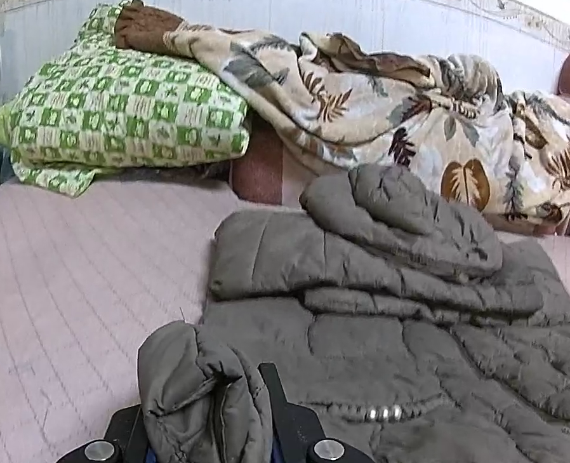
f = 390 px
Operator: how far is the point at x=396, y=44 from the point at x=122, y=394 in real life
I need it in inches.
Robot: about 40.8 in
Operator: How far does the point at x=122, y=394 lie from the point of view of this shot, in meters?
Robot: about 0.286 m
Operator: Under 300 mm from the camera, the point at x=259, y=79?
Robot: no
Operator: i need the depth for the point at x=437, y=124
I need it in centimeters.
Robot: about 77.3 cm
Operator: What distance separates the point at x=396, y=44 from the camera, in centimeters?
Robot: about 95.8 cm
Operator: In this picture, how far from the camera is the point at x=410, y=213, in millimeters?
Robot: about 481 mm
